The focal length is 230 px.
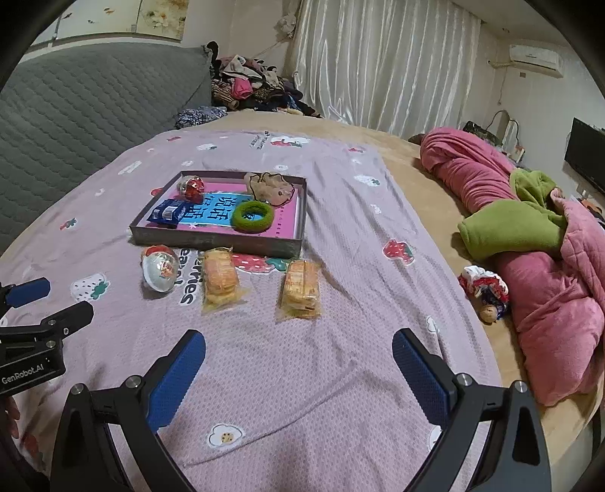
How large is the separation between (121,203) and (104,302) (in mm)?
293

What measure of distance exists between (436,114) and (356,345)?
312.1 centimetres

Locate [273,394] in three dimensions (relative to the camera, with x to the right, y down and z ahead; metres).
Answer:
(-0.026, 0.124, 0.198)

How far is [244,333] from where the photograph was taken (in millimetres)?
240

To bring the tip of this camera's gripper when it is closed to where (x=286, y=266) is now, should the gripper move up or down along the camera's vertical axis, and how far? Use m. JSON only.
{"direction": "up", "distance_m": 0.034}

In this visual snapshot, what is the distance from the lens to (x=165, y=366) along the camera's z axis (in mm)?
74

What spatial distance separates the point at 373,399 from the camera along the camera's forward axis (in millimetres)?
200

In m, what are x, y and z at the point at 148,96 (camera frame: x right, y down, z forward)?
(-0.751, -0.835, 0.734)

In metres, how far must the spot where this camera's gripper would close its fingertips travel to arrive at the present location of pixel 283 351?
0.120

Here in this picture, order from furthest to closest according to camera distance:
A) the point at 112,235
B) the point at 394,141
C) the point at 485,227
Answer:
the point at 394,141 → the point at 485,227 → the point at 112,235

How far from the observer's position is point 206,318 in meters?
0.246

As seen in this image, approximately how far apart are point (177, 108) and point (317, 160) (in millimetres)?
1047

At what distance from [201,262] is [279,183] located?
22.9 centimetres

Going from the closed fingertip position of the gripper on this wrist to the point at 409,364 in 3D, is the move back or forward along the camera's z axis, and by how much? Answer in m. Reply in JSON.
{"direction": "back", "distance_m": 0.038}

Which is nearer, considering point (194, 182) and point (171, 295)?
point (171, 295)

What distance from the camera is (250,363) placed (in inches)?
8.57

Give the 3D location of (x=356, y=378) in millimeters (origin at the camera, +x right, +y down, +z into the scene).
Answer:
(58, 118, 217)

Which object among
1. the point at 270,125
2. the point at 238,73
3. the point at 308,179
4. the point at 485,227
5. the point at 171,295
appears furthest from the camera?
the point at 238,73

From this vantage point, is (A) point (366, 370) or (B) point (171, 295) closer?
(A) point (366, 370)

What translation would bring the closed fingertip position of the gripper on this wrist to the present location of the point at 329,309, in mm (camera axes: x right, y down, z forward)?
(36, 19, 153)

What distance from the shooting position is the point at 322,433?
17.4cm

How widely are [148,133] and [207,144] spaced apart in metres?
0.504

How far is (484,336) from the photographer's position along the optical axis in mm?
261

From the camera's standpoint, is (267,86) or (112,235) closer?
(112,235)

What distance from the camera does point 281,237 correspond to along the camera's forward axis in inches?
15.05

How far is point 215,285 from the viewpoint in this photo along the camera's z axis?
257mm

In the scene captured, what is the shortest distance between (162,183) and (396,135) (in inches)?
107.20
